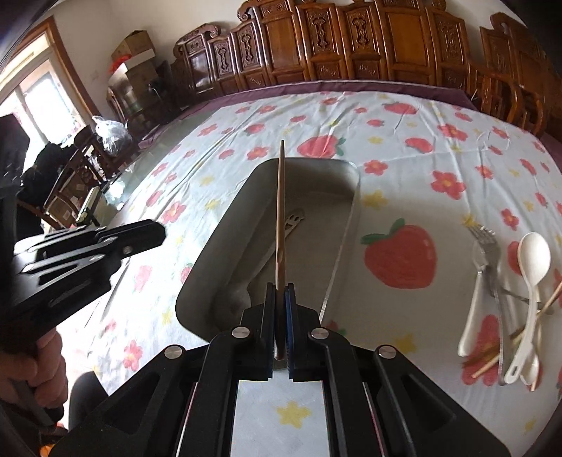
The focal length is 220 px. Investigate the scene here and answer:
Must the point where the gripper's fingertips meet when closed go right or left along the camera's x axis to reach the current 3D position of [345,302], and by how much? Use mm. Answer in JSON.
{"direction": "right", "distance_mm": 58}

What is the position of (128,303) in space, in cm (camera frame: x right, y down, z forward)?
(-22.4, 9.8, 25.2)

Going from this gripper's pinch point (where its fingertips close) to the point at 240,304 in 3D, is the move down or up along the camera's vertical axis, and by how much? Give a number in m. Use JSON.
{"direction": "down", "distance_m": 0.030}

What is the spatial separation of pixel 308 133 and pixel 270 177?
0.594 feet

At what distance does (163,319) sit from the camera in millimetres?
222

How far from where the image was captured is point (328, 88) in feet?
2.693

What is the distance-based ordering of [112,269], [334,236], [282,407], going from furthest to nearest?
[334,236] → [282,407] → [112,269]

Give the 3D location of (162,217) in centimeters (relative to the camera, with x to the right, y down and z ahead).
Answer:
(-21.1, -3.5, 34.6)

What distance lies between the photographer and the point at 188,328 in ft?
0.520

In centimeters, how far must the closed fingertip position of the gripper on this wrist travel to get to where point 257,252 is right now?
11.6

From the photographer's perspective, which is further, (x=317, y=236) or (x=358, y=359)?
(x=317, y=236)

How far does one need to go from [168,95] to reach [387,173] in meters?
1.822

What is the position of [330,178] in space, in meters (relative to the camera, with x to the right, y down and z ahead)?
(0.058, -0.067, 0.237)

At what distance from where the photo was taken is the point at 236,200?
0.732 feet

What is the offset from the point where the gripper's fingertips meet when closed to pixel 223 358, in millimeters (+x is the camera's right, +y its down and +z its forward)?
(-19, 2, -69)

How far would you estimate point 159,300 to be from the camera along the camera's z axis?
0.241 meters

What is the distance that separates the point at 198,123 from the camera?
25.28 inches

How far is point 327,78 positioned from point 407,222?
3.705 feet

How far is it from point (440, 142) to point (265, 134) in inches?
13.58

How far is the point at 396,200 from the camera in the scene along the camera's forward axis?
23.1 centimetres

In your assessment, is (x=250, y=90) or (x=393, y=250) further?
(x=250, y=90)

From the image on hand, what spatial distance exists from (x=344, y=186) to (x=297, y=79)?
3.834 feet

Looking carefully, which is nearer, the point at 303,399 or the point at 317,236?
the point at 303,399

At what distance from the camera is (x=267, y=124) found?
0.445 meters

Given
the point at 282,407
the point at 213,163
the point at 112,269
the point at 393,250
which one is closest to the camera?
the point at 112,269

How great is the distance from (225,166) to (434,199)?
34.5 cm

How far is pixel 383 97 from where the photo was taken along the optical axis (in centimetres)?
41.6
